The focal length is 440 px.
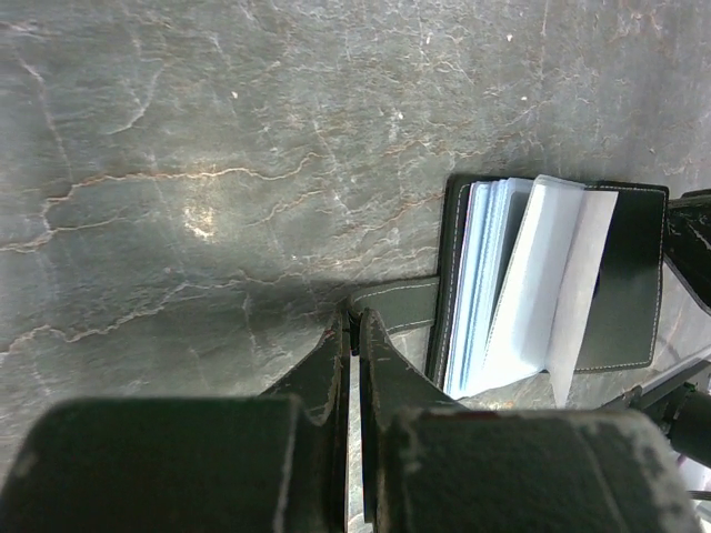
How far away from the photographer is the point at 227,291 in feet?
0.417

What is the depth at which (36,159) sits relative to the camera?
0.093m

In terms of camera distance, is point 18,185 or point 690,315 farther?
point 690,315

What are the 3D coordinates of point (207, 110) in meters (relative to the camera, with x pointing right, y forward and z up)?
(-0.040, 0.111, 0.040)

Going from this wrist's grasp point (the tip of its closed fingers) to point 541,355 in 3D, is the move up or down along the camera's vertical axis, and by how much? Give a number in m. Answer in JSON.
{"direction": "down", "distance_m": 0.025}

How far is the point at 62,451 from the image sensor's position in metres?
0.031

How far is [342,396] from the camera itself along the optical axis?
79 millimetres

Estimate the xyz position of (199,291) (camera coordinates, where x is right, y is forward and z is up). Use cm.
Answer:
(-4.6, 12.2, -0.7)

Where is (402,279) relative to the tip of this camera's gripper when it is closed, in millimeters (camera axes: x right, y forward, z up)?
(18, 19, 15)

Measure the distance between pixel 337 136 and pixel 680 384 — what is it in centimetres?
44.5

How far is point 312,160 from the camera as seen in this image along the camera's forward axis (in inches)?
5.23

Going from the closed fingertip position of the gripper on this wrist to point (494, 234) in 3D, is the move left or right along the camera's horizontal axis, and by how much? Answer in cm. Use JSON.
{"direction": "right", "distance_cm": 5.8}

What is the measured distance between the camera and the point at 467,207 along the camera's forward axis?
0.561 feet

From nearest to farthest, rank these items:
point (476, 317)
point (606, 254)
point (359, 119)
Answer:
point (359, 119) → point (476, 317) → point (606, 254)

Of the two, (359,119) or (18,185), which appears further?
(359,119)

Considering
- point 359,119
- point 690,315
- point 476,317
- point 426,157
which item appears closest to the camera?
point 359,119

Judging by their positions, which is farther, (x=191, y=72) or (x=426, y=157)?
(x=426, y=157)

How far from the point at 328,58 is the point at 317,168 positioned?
3.2cm

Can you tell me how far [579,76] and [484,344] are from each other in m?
0.135

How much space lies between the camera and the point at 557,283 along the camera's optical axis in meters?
0.207

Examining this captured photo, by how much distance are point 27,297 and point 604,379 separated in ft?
1.136

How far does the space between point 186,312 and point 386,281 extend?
7.2 cm

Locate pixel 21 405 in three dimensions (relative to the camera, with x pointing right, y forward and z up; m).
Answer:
(-0.081, 0.103, -0.033)

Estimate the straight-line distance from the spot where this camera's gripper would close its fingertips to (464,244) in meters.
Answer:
0.058

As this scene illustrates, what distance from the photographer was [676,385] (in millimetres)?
406

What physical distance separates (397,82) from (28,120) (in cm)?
10.2

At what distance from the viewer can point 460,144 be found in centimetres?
16.9
